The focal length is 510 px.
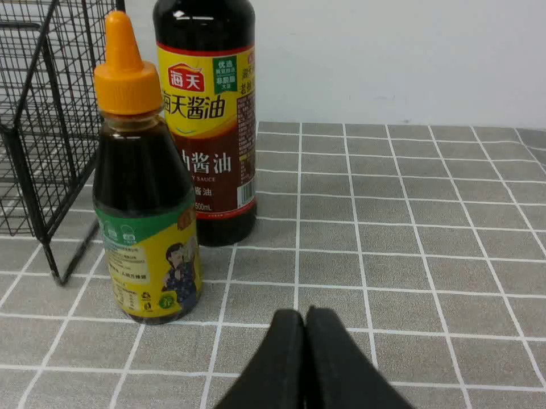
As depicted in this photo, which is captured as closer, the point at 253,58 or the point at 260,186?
the point at 253,58

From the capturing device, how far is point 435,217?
440 millimetres

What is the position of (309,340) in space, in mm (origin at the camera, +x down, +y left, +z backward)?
(26, -7, -98)

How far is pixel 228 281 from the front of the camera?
370mm

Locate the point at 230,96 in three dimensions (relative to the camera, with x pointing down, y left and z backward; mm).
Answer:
(-70, 27, -334)

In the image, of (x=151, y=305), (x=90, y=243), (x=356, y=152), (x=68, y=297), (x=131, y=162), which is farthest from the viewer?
(x=356, y=152)

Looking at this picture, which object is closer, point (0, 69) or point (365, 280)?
point (365, 280)

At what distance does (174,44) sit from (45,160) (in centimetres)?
24.9

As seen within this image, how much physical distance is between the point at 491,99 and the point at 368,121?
13.7cm

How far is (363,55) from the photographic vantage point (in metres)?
0.552

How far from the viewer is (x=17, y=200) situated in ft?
1.478

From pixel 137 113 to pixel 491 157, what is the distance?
0.397 metres

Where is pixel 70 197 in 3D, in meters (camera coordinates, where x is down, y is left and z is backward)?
(-0.005, 0.145, -0.377)

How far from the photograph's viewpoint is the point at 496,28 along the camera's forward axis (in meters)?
0.530

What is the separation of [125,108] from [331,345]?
20.0 centimetres

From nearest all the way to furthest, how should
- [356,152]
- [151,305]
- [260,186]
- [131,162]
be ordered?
[131,162], [151,305], [260,186], [356,152]

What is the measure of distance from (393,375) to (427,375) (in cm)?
2.0

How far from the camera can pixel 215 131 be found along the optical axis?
13.55 inches

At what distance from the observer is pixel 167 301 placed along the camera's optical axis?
32.3 cm

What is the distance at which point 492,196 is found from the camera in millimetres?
468

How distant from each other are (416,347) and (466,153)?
0.282 meters

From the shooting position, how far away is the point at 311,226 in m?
0.426

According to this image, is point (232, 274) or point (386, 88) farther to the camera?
point (386, 88)
